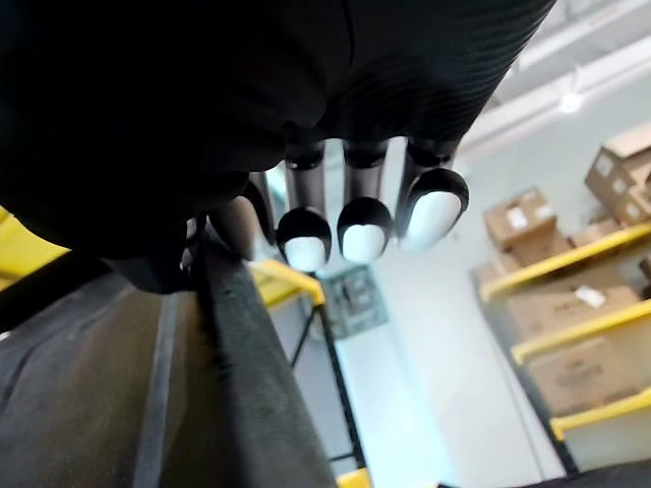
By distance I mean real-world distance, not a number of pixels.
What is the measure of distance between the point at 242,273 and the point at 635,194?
6.242 feet

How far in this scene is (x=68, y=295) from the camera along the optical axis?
0.224 meters

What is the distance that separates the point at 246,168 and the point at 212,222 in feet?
0.183

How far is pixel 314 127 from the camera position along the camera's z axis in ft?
0.283

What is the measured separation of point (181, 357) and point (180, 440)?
2.1 centimetres

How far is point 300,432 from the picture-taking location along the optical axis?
74 mm

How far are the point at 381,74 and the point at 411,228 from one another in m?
0.061

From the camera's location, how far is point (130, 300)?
154mm

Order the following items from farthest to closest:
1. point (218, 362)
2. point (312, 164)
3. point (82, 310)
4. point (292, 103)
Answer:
point (82, 310)
point (312, 164)
point (218, 362)
point (292, 103)

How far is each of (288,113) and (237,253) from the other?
0.238ft

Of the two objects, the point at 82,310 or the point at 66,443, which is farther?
the point at 82,310

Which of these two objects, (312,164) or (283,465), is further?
(312,164)

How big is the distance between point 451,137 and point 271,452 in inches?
3.81

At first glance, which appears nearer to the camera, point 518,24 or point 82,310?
point 518,24

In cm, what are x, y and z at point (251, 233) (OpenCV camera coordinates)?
(-2.5, -0.9, 11.8)

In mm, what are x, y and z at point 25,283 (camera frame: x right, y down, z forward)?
(-233, 21, 245)

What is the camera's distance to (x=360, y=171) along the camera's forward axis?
11.8 cm

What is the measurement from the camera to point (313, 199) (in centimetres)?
13.1

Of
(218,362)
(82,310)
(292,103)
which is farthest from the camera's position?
(82,310)

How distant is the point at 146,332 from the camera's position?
111mm

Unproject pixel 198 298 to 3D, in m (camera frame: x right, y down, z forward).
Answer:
(-0.037, 0.013, 0.096)

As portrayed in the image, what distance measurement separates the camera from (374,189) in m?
0.126

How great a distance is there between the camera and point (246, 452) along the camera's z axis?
0.210 ft
